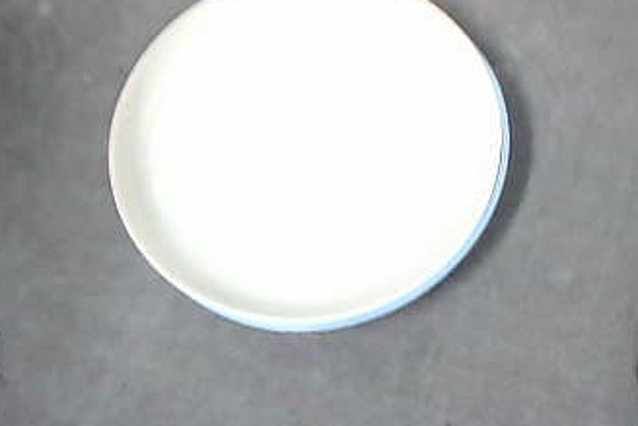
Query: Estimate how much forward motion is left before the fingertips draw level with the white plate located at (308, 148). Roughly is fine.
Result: 0.34 metres
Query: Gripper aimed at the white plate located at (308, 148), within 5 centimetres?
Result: no
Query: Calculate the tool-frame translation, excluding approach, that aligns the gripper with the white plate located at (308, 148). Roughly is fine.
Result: left: 0.01 metres, down: 0.10 metres
